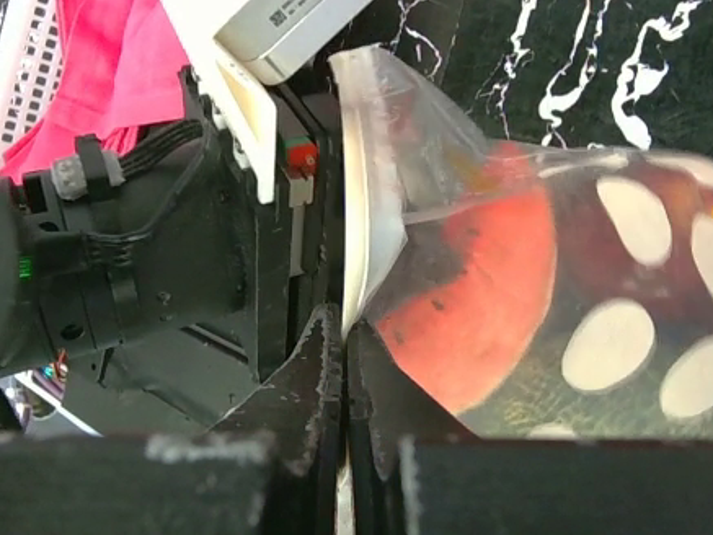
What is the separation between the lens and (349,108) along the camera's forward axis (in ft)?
0.510

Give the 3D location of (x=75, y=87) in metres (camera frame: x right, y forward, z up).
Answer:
(-0.208, 0.465, 0.134)

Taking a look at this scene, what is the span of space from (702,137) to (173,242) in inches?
10.84

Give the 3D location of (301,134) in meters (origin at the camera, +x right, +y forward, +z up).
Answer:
(-0.015, 0.169, 0.036)

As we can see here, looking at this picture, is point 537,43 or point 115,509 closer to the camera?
point 115,509

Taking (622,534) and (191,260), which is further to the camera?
(191,260)

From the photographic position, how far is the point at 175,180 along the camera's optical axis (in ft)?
0.614

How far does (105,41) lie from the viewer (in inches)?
18.29

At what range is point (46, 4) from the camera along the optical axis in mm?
494

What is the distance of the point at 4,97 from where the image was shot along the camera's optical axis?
1.641 ft

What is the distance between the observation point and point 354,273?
135 millimetres

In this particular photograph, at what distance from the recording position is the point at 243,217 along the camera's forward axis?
0.179m

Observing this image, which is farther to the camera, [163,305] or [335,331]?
[163,305]

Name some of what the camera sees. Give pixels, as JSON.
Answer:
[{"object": "zip-top bag", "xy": [673, 313]}]

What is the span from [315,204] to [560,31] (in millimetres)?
250

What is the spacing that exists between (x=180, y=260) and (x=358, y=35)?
302mm

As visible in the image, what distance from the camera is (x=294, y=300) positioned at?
20.3 centimetres

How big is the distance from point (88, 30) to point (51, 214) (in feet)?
1.160
